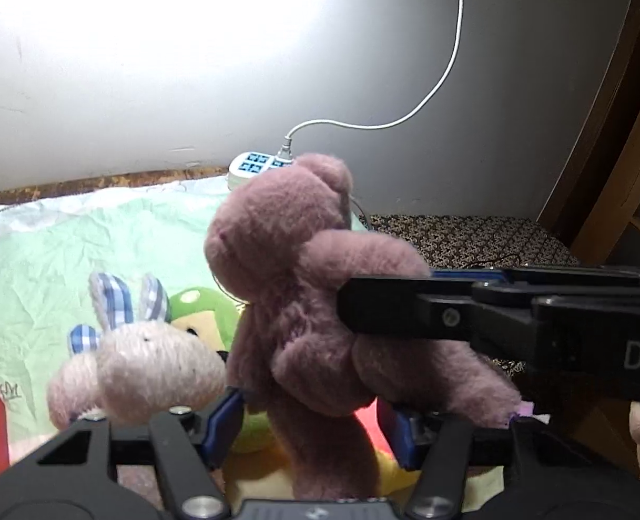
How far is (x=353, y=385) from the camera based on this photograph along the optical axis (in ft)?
0.413

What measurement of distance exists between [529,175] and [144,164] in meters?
1.060

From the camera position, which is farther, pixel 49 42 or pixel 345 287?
pixel 49 42

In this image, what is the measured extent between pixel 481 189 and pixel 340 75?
56.7cm

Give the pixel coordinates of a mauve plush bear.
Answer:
[287,285]

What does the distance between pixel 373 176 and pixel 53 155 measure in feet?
2.083

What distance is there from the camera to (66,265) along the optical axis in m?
0.381

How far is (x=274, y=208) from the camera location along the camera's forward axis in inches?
5.67

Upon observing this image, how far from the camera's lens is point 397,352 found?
114 mm

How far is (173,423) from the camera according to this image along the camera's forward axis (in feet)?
0.291

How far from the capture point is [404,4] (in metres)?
0.601

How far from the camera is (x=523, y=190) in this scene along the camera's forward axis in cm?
110.8

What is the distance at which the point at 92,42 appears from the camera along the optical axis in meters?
0.433

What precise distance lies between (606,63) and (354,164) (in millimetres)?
971

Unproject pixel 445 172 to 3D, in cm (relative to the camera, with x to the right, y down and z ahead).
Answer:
(31.0, -22.3, 92.7)

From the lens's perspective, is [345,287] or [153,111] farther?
[153,111]

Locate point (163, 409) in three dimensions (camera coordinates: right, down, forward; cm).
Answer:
(-8.0, 7.5, 17.8)

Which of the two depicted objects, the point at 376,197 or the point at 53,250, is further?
the point at 376,197
